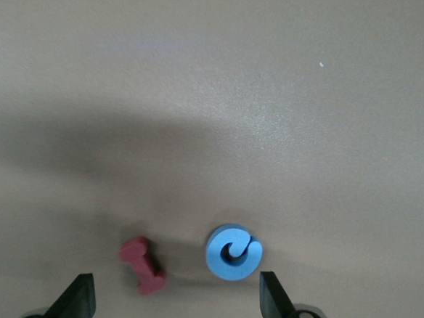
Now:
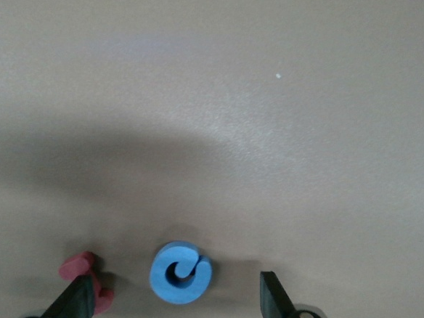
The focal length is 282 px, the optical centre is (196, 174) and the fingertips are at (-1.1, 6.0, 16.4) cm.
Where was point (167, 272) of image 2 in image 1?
[222, 252]
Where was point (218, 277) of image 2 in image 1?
[268, 255]
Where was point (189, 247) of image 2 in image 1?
[241, 229]
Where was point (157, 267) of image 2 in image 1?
[213, 248]
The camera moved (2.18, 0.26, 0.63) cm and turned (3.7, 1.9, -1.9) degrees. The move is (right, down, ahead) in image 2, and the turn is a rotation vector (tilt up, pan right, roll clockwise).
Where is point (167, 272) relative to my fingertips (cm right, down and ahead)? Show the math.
Same point in image 1: (222, 252)
Lens distortion: small
With the camera's turn undone = (222, 252) rotated by (-3.7, -1.9, 1.9) degrees = (210, 272)
Disparity in x = 210 - 167 = 43 px
Pixels from centre = 210 - 196 = 14 px
Depth = (focal length · move right - pixels from centre · move ahead) / disparity = (282 · 2.18 - 14 · 0.63) / 43 = (614.76 - 8.82) / 43 = 605.94 / 43 = 14.1 cm
Right of the camera = (x - centre x) · depth / focal length = (167 - 196) · 14.1 / 282 = -1.4 cm
Down from the camera = (y - centre y) · depth / focal length = (272 - 174) · 14.1 / 282 = 4.9 cm
From the fingertips = (right, down, depth) - fingertips = (-1.4, 4.9, 14.1) - (-1.1, 6.0, 16.4) = (-0.3, -1.1, -2.3) cm
Is that point where the fingertips would close? maybe
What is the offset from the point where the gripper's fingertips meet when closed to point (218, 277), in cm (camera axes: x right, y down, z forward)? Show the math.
Same point in image 1: (268, 255)
Lens distortion: small
With the camera's turn undone = (268, 255) rotated by (-3.7, -1.9, 1.9) degrees = (256, 277)
Disparity in x = 256 - 218 = 38 px
Pixels from centre = 256 - 196 = 60 px
Depth = (focal length · move right - pixels from centre · move ahead) / disparity = (282 · 2.18 - 60 · 0.63) / 38 = (614.76 - 37.8) / 38 = 576.96 / 38 = 15.2 cm
Right of the camera = (x - centre x) · depth / focal length = (218 - 196) · 15.2 / 282 = 1.2 cm
Down from the camera = (y - centre y) · depth / focal length = (277 - 174) · 15.2 / 282 = 5.6 cm
From the fingertips = (right, down, depth) - fingertips = (1.2, 5.6, 15.2) - (-1.1, 6.0, 16.4) = (2.3, -0.4, -1.2) cm
Is that point where the fingertips would close? maybe
